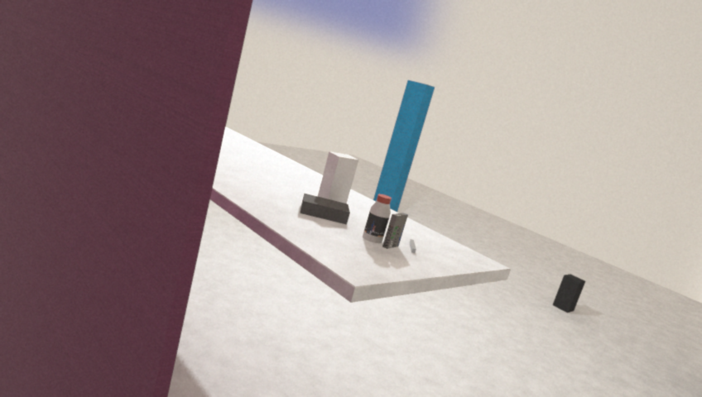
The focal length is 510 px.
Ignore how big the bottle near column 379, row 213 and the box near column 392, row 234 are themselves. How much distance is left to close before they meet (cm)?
1.5
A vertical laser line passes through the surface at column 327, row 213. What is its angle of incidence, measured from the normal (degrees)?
90
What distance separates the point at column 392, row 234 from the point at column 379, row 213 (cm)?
5.2
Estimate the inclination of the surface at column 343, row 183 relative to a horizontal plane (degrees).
90
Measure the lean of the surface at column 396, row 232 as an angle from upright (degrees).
1
